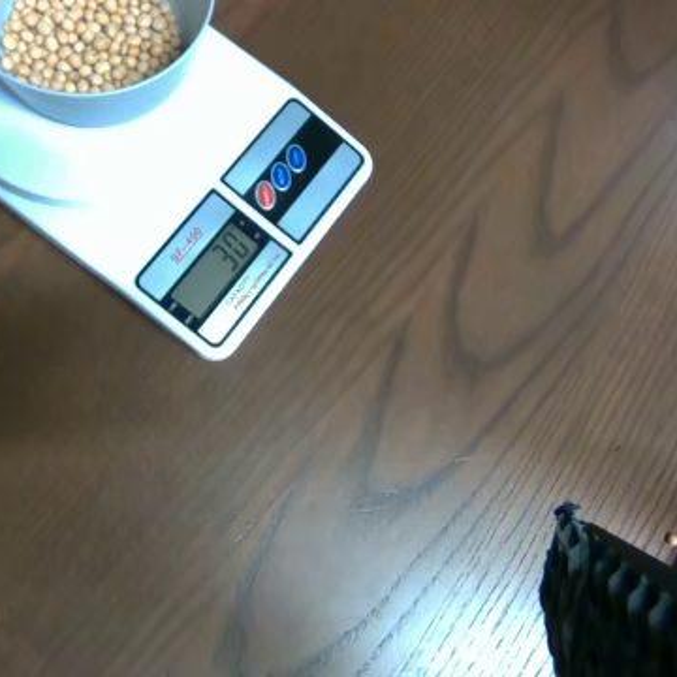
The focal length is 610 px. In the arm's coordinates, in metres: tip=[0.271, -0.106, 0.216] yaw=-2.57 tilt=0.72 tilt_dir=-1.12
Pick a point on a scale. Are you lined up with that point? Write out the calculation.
Scale: at (190, 198)
Spot straight below the gripper: (212, 514)
Offset right in the picture ≈ -0.017 m
Offset up in the picture ≈ 0.161 m
Picture right, in the arm's axes = (cos(yaw), sin(yaw)) = (cos(-2.57), sin(-2.57)) = (-0.841, -0.541)
Picture up, in the arm's axes = (-sin(yaw), cos(yaw)) = (0.541, -0.841)
Move = offset right × picture right + offset up × picture up = -0.017 × (-0.841, -0.541) + 0.161 × (0.541, -0.841) = (0.101, -0.126) m
Target = tip + move = (0.271, -0.106) + (0.101, -0.126) = (0.372, -0.232) m
Distance to move = √(0.101² + (-0.126)²) = 0.161 m
Lined up (within 0.02 m)? 0.161 ≥ 0.02, so no
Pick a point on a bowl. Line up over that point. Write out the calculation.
Bowl: at (98, 110)
Spot straight below the gripper: (212, 514)
Offset right in the picture ≈ -0.059 m
Offset up in the picture ≈ 0.178 m
Picture right, in the arm's axes = (cos(yaw), sin(yaw)) = (cos(-2.57), sin(-2.57)) = (-0.841, -0.541)
Picture up, in the arm's axes = (-sin(yaw), cos(yaw)) = (0.541, -0.841)
Move = offset right × picture right + offset up × picture up = -0.059 × (-0.841, -0.541) + 0.178 × (0.541, -0.841) = (0.146, -0.118) m
Target = tip + move = (0.271, -0.106) + (0.146, -0.118) = (0.417, -0.224) m
Distance to move = √(0.146² + (-0.118)²) = 0.188 m
Already lined up (within 0.02 m)? 0.188 ≥ 0.02, so no
